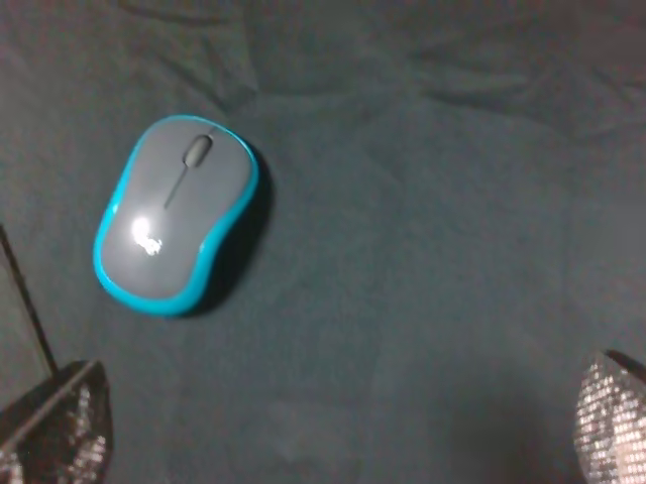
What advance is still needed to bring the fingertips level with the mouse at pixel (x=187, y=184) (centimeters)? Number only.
17.6
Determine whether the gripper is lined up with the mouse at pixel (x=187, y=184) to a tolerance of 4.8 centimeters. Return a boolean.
false
